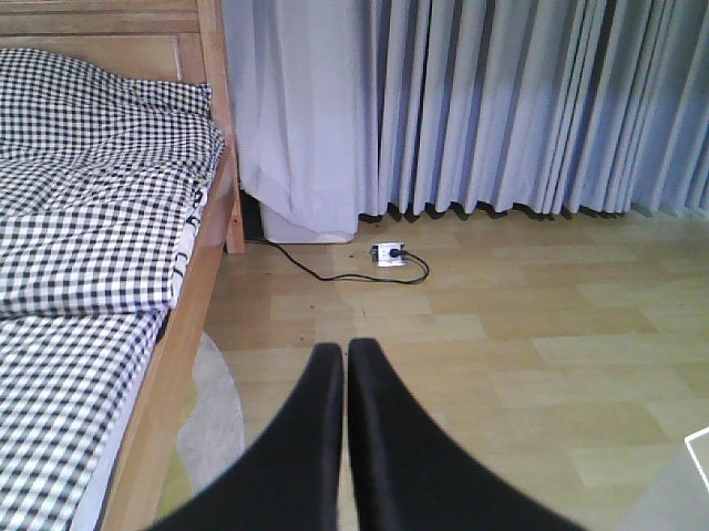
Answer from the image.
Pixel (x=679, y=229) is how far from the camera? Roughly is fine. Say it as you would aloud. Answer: Two hundred fifteen centimetres.
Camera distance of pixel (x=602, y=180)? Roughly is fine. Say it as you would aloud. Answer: Two hundred thirteen centimetres.
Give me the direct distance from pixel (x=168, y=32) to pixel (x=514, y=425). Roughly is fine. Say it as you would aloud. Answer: One hundred forty centimetres.
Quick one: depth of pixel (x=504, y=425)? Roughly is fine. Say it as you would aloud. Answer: One hundred thirty-one centimetres.
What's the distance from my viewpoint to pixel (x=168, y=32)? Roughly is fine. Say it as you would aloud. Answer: One hundred fifty-nine centimetres.
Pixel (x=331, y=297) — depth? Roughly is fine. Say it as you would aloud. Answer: One hundred seventy-four centimetres.
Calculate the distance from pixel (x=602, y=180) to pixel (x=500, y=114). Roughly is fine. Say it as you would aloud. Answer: Forty-nine centimetres.
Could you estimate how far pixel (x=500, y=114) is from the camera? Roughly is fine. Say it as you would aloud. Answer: Two hundred two centimetres.
